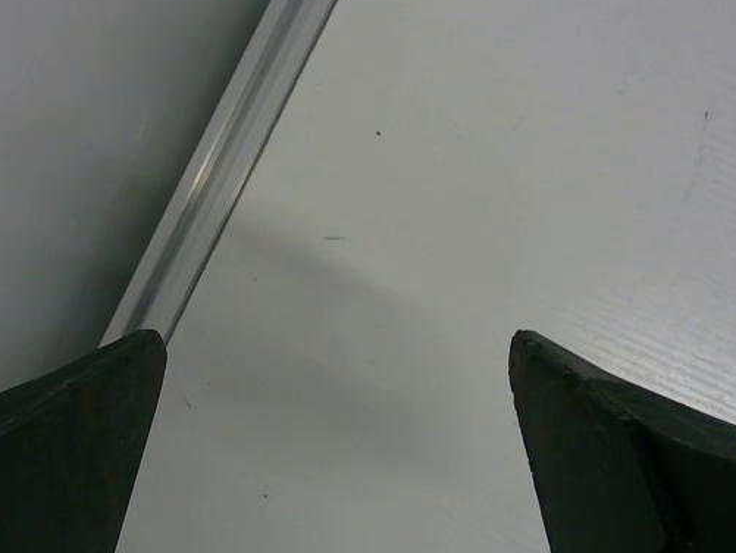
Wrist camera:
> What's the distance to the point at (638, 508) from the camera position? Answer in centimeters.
Roughly 8.2 cm
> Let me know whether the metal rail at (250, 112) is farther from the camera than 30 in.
No
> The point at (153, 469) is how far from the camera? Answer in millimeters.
Roughly 272 mm
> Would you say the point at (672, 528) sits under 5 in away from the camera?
Yes
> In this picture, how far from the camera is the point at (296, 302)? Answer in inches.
Roughly 10.6 in
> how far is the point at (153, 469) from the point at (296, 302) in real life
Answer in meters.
Roughly 0.106 m
